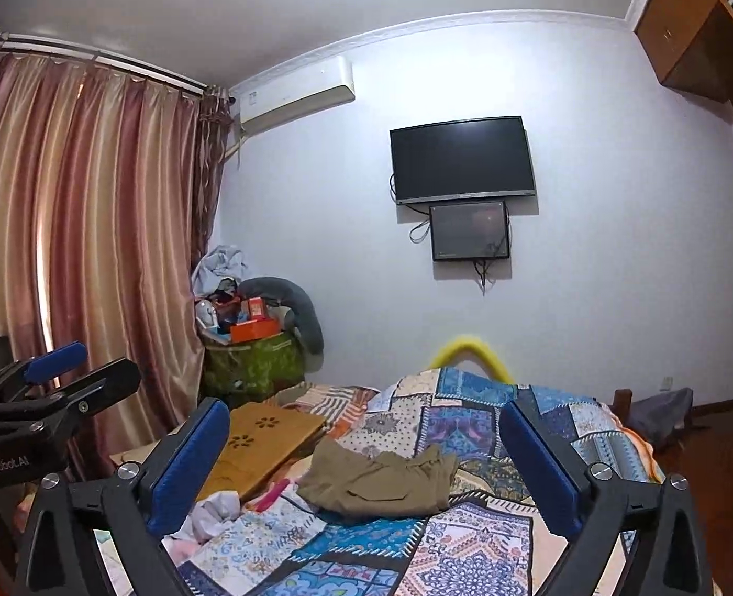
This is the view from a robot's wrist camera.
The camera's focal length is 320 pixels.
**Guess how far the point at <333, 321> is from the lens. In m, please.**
1.922 metres

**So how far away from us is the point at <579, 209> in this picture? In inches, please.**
53.2 inches

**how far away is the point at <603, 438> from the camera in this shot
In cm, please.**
51.9 centimetres

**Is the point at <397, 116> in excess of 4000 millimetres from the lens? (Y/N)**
N

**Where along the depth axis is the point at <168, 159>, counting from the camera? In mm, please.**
1661 millimetres

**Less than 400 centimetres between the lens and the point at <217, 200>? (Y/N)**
Y

